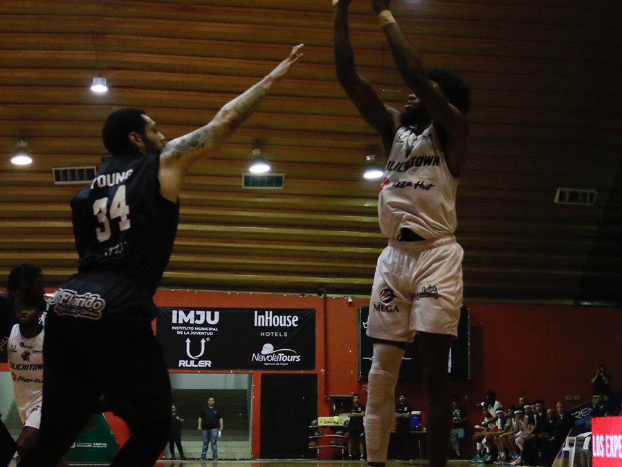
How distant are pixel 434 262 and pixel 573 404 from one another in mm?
21028

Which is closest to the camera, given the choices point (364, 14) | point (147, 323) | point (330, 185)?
point (147, 323)

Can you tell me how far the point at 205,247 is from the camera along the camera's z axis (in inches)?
897

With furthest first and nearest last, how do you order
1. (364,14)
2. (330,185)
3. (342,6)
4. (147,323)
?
(330,185) → (364,14) → (342,6) → (147,323)

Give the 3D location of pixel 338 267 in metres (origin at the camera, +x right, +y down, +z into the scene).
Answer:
(0.70, 0.84, 23.43)

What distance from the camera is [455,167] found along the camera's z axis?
4553mm

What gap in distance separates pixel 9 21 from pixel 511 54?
8.97 meters

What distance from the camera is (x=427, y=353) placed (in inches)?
174

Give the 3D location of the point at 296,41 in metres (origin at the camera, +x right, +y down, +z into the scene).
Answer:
(-0.25, -3.47, 17.17)

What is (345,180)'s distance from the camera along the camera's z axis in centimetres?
2083

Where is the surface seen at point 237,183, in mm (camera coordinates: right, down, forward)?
(-1614, -1088, 20899)

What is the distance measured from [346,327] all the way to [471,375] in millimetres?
3460

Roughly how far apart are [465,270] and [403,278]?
19.1 meters

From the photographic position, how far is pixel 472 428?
2382 centimetres

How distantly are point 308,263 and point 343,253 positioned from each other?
0.97 m

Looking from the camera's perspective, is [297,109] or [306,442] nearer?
[297,109]

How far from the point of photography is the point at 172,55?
17.5 meters

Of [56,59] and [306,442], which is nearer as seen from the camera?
[56,59]

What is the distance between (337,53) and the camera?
467 cm

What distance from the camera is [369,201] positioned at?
21.5 m

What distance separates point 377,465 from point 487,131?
15377 millimetres

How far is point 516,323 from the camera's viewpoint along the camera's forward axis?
958 inches

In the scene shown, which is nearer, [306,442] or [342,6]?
[342,6]
